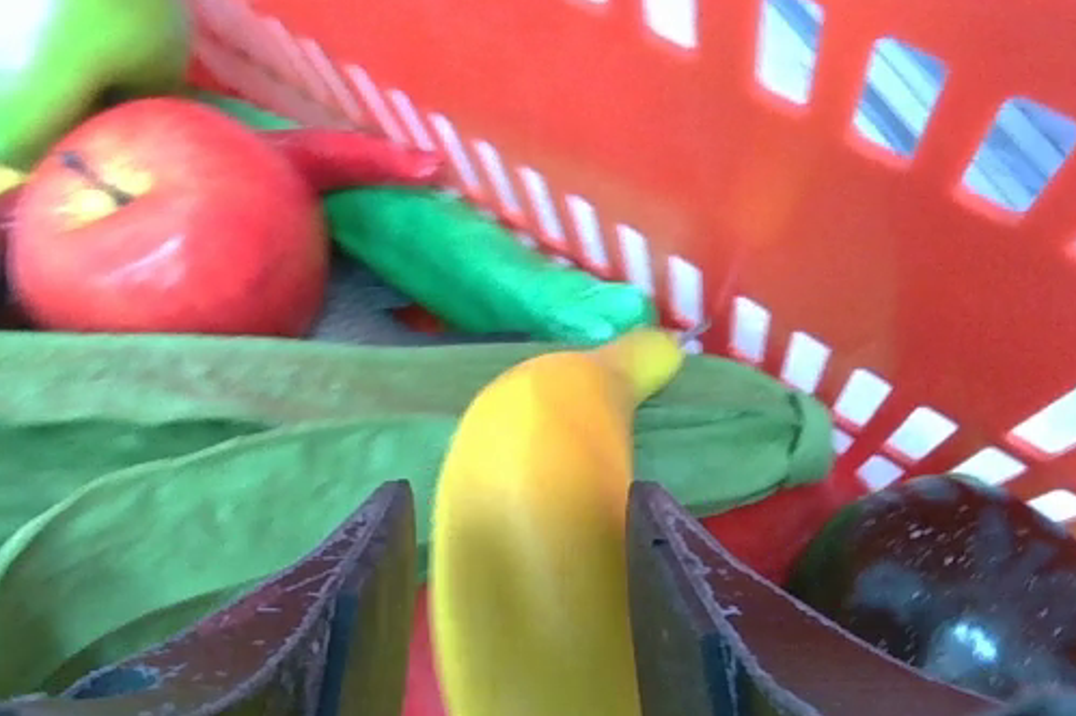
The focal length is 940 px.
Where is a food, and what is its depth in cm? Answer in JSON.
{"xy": [169, 225], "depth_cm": 22.6}
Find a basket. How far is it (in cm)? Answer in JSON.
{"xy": [988, 117], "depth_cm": 10.6}
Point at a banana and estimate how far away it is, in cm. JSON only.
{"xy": [525, 591], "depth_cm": 13.4}
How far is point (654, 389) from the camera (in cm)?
20.5
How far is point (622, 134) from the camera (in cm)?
17.2
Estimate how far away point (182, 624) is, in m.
0.193
